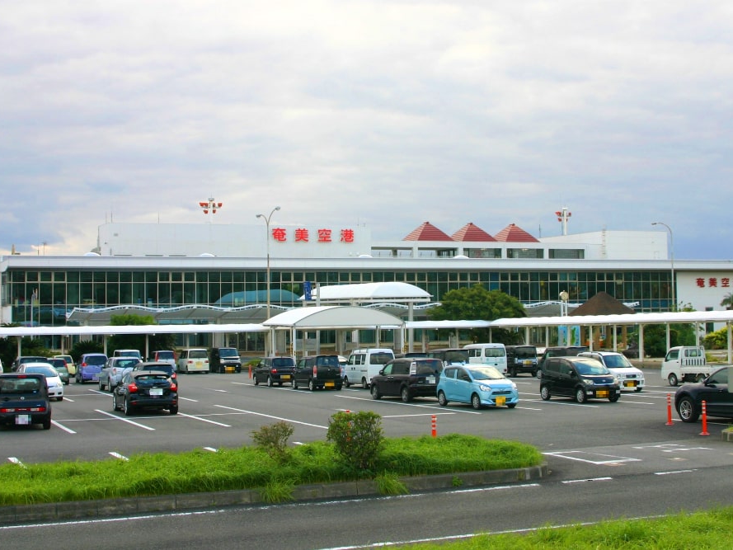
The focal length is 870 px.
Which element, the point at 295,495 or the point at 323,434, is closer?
the point at 295,495

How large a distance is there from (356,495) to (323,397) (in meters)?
22.0

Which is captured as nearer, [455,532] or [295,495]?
[455,532]

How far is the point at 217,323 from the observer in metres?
78.8

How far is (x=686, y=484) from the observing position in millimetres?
13571

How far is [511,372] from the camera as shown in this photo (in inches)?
1947

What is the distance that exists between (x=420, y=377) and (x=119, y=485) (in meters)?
19.9

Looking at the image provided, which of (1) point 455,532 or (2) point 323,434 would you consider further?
(2) point 323,434

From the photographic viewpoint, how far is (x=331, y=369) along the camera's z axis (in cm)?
3906

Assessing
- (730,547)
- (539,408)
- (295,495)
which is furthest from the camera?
(539,408)

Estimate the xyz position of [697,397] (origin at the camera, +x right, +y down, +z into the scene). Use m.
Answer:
(8.71, 3.22, 22.84)

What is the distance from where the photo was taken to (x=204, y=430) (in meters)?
22.5

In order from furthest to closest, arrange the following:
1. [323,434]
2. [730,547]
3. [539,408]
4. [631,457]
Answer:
[539,408], [323,434], [631,457], [730,547]

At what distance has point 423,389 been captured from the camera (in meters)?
31.2

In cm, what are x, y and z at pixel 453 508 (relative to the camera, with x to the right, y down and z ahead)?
(121, 322, 1194)

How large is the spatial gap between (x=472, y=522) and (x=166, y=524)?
3.90m

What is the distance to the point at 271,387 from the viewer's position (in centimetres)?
4286

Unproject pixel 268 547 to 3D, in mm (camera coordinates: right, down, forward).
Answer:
(-1103, 3067, 9723)

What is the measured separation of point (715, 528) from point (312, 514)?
504cm

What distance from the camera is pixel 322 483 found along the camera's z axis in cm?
1288

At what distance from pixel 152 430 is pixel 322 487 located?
1136cm

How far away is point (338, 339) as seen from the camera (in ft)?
211

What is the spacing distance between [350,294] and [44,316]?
96.8 feet
